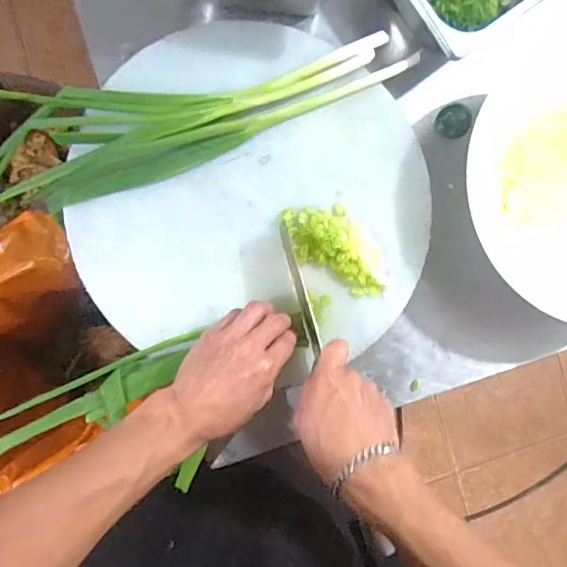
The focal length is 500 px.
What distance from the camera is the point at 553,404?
4.655ft

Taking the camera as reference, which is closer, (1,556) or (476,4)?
(1,556)

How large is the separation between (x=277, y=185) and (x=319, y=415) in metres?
0.24

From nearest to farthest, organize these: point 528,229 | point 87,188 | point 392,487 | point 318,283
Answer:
point 392,487 → point 87,188 → point 318,283 → point 528,229

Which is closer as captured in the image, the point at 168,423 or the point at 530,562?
the point at 168,423

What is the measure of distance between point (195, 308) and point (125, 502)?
198mm

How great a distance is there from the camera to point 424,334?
551 mm

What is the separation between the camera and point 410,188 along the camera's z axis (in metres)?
0.53

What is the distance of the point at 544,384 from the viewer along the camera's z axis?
1.41 m

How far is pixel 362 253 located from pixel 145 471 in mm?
287

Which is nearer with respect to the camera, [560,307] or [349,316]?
[349,316]

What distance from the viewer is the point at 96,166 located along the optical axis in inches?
17.99

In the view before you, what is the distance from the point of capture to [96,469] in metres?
0.34

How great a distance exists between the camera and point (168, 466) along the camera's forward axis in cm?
37.2

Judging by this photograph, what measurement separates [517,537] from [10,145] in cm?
154.7

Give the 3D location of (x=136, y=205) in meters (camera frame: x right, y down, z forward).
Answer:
(-0.142, -0.075, 0.481)

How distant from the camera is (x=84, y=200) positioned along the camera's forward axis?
46.6 cm

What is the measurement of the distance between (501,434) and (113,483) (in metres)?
1.30

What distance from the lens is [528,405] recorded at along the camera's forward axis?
1.39m

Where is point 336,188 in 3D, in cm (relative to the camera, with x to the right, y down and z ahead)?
(5.6, -9.9, 52.4)

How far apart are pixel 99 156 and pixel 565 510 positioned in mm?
1578

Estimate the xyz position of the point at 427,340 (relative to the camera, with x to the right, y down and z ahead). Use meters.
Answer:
(0.160, 0.063, 0.551)

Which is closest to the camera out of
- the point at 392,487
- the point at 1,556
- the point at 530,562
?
the point at 1,556
